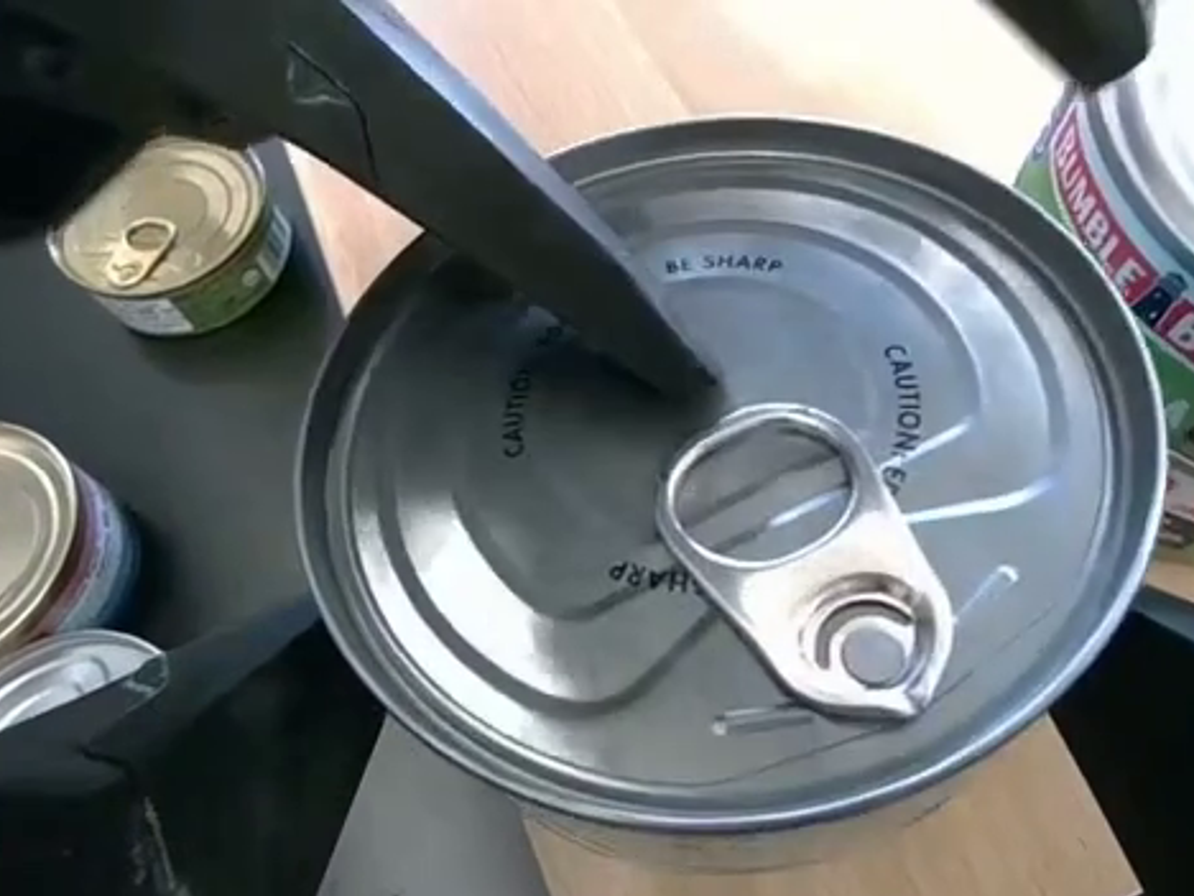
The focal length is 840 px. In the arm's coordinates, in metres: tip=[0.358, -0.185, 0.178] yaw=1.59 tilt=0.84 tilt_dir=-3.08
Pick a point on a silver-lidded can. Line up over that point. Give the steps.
Silver-lidded can: at (720, 514)
Going straight down, the gripper lands at: (731, 601)
Offset right in the image ≈ -0.002 m
Offset up in the image ≈ 0.003 m
Image right, in the arm's axes = (cos(yaw), sin(yaw)) = (cos(1.59), sin(1.59)) = (-0.019, 1.000)
Image up, in the arm's axes = (-sin(yaw), cos(yaw)) = (-1.000, -0.019)
Move = offset right × image right + offset up × image up = -0.002 × (-0.019, 1.000) + 0.003 × (-1.000, -0.019) = (-0.003, -0.002) m
Target = tip + move = (0.358, -0.185) + (-0.003, -0.002) = (0.355, -0.187) m
Distance to move = √((-0.003)² + (-0.002)²) = 0.004 m
Lined up before moving (within 0.02 m)? 0.004 < 0.02, so yes
